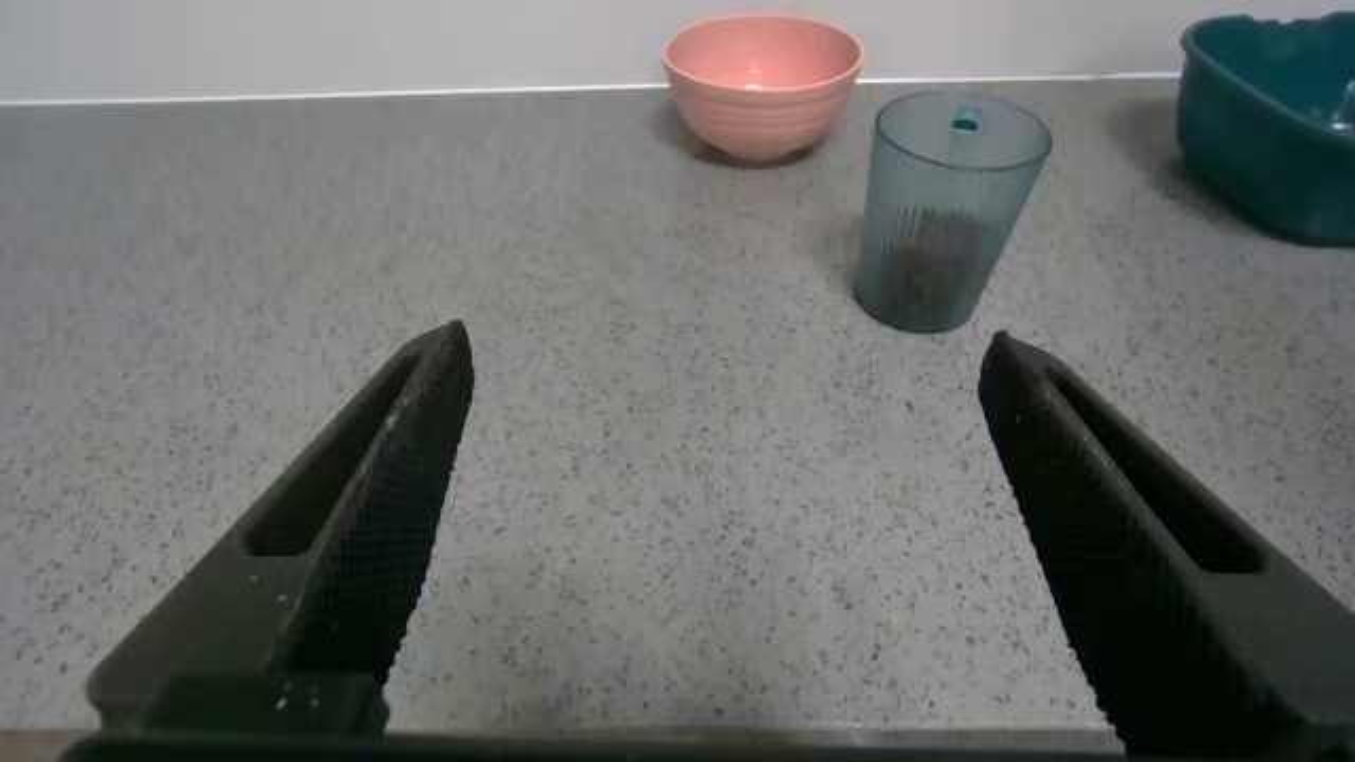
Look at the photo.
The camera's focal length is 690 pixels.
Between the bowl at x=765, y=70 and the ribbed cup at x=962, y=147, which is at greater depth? The bowl.
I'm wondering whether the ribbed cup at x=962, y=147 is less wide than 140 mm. Yes.
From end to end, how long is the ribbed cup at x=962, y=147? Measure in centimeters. ~13.0 cm.
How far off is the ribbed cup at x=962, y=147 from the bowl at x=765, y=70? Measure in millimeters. ~239 mm.
